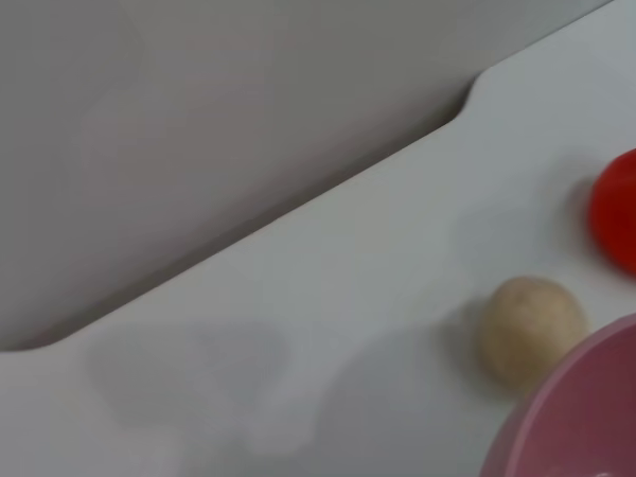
Prompt: Could you tell me how far apart pixel (x=92, y=174) and pixel (x=589, y=308) really are? Roughly is fine. Don't use digits.
Response: Twelve inches.

Prompt: Which sits in front relative to the camera, pixel (x=589, y=308) or pixel (x=512, y=354)?
Response: Pixel (x=512, y=354).

Prompt: Work out how far pixel (x=130, y=112) is from the camera's viewpoint. Roughly is fine. Don't use digits.
Response: Twelve inches.

Prompt: Estimate the real-world distance between pixel (x=239, y=303) and pixel (x=130, y=112). Roughly is fine. Don't use digits.
Response: Five inches.

Prompt: What distance separates pixel (x=557, y=204) from pixel (x=607, y=113)? Roughly is fine. Don't use digits.
Response: Four inches.

Prompt: Pick the nearer of pixel (x=607, y=113) and pixel (x=92, y=174).
Response: Pixel (x=92, y=174).

Prompt: Work out how far pixel (x=557, y=204) is from the camera's viewpoint. Roughly is fine. Don't use digits.
Response: Seventeen inches.

Prompt: How far into the scene is pixel (x=239, y=303), counting from the camera? Roughly is fine. Don't use digits.
Response: Fifteen inches.

